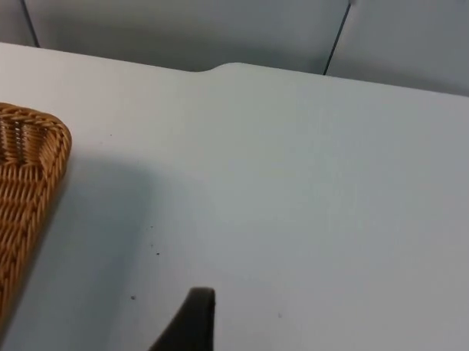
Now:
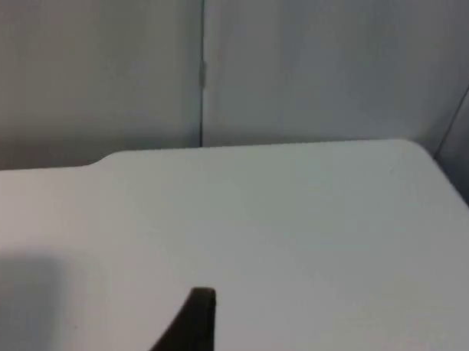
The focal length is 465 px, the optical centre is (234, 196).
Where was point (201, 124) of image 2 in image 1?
[333, 48]
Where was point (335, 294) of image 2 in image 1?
[446, 284]
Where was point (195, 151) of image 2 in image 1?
[316, 79]
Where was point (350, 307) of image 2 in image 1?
[460, 303]
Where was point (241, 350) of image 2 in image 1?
[328, 319]
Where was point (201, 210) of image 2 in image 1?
[313, 152]
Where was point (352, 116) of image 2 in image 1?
out of view
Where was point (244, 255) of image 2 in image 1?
[352, 215]
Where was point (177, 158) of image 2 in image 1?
[298, 84]
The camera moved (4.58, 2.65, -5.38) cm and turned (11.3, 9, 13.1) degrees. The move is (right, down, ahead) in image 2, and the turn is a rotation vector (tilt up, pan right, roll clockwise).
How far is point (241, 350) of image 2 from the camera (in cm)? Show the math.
Match in image 1: (328, 319)
Lens distortion: small
Without the rotation = (328, 319) rotated by (-11.3, -9, -13.1) degrees = (295, 401)
Shift in x = 295 - 241 = 54 px
Pixels from centre = 295 - 234 = 61 px
Depth = (focal length * move right - pixels from centre * move ahead) / shift = (465 * 4.58 - 61 * (-5.38)) / 54 = (2129.7 - (-328.18)) / 54 = 2457.88 / 54 = 45.5 cm
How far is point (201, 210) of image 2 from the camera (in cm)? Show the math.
Match in image 1: (313, 152)
Lens distortion: small
Without the rotation = (313, 152) rotated by (-11.3, -9, -13.1) degrees = (238, 235)
Shift in x = 238 - 201 = 37 px
Pixels from centre = 238 - 234 = 4 px
Depth = (focal length * move right - pixels from centre * move ahead) / shift = (465 * 4.58 - 4 * (-5.38)) / 37 = (2129.7 - (-21.52)) / 37 = 2151.22 / 37 = 58.1 cm
